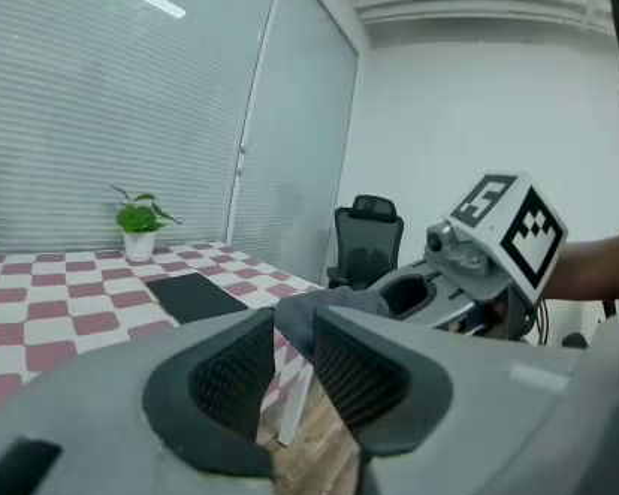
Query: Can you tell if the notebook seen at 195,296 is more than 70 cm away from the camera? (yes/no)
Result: no
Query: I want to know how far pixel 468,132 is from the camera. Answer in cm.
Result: Looks like 144.7 cm.
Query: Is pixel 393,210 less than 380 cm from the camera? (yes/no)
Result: yes
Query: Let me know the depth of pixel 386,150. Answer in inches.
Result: It's roughly 67.1 in from the lens.
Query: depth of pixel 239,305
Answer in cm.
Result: About 50.9 cm from the camera.
